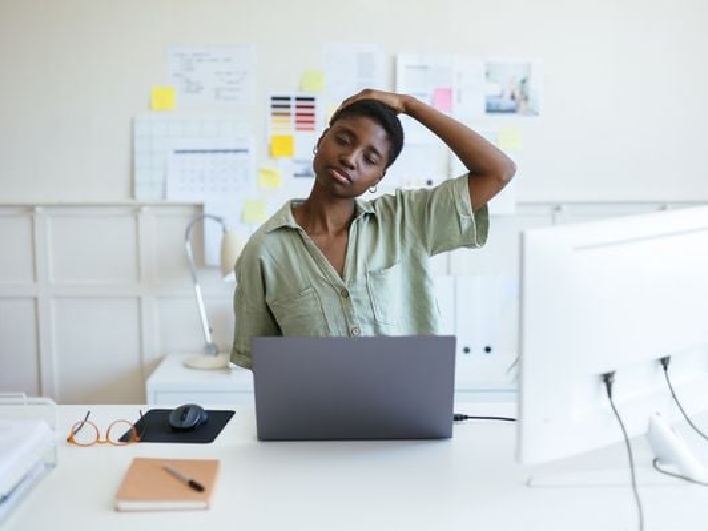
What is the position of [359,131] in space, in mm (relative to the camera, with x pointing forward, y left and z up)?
(1632, -13, 291)

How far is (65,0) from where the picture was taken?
2.95 meters

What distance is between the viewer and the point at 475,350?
312 centimetres

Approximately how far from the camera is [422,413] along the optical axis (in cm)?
141

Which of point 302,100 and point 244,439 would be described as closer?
point 244,439

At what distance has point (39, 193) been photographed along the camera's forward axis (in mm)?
3031

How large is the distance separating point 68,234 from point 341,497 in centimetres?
221

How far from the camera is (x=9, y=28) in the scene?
9.71 ft

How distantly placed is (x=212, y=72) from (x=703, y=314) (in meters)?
2.24

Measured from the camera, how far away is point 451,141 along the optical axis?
172 centimetres

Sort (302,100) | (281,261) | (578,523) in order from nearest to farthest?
(578,523), (281,261), (302,100)

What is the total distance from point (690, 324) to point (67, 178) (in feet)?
8.23

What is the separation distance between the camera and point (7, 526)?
3.74ft

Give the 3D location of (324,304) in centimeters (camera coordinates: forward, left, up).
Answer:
(166, 7, -9)

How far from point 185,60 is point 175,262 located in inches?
31.7

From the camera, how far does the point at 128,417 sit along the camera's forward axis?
162 centimetres

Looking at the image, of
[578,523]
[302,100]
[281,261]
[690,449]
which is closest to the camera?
[578,523]

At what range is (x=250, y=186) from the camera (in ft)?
9.97

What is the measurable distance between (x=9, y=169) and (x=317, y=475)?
2276 mm

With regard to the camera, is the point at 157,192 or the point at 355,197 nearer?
the point at 355,197

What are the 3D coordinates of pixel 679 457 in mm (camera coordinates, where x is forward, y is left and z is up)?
(1282, -558, -329)

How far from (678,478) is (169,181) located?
2286 millimetres

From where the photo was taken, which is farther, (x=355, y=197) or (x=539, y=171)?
(x=539, y=171)
